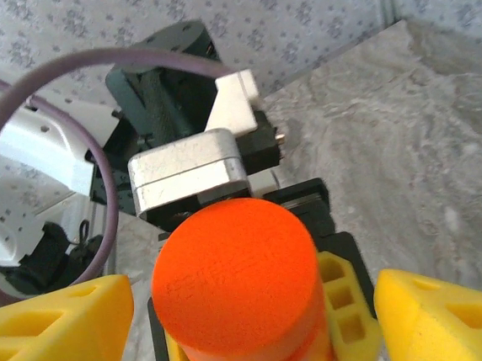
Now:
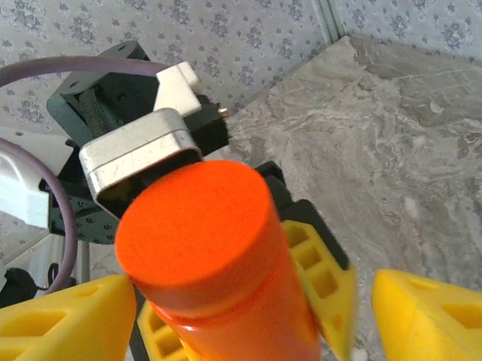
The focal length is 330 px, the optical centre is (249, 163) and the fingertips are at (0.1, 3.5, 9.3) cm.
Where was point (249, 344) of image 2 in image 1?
out of view
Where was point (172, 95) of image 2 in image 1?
[228, 108]
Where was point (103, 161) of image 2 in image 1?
[150, 178]
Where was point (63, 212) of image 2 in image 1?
[107, 186]
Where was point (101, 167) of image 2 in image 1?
[147, 185]
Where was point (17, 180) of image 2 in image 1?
[65, 148]
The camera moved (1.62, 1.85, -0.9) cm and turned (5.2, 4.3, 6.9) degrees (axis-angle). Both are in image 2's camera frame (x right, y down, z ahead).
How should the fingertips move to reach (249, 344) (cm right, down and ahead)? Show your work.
Match in image 1: out of view, so can't triangulate
Depth by eye ≈ 10.0 cm
Right of the camera = (x - centre x) × depth / focal length = (249 - 249) × 10.0 / 330 = 0.0 cm
Down from the camera = (y - centre y) × depth / focal length = (344 - 163) × 10.0 / 330 = 5.5 cm
From the fingertips = (right, down, depth) - fingertips = (0.0, 5.5, 10.0) - (0.1, 3.5, 9.3) = (-0.1, 2.0, 0.7) cm
Between the fingers? no
